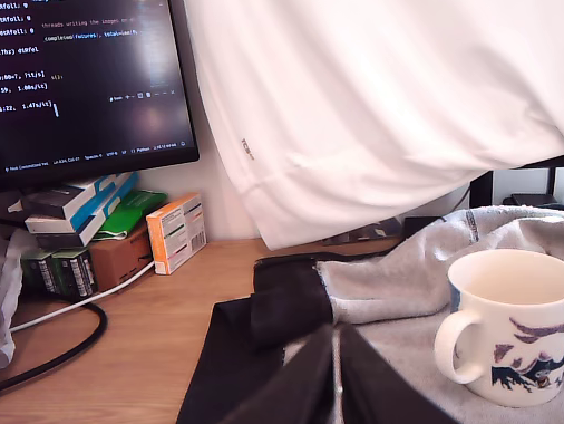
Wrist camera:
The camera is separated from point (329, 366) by 113 millimetres.
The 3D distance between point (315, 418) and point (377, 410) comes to 17 millimetres.
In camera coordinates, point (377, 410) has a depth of 85 millimetres.
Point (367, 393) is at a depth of 91 millimetres.
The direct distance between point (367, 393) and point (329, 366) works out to 23 millimetres.
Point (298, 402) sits 89 millimetres from the camera.
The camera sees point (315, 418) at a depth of 97 millimetres.
